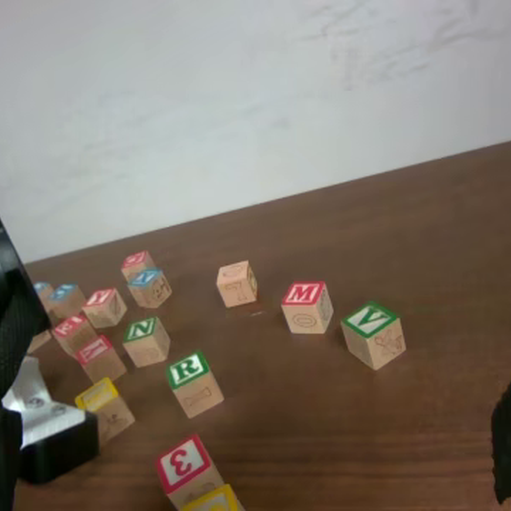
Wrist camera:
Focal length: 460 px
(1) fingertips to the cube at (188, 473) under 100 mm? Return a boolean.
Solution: false
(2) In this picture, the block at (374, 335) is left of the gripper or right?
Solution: right
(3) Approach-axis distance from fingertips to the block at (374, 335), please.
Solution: 187 mm
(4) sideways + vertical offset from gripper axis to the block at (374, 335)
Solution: 93 mm right; 106 mm down
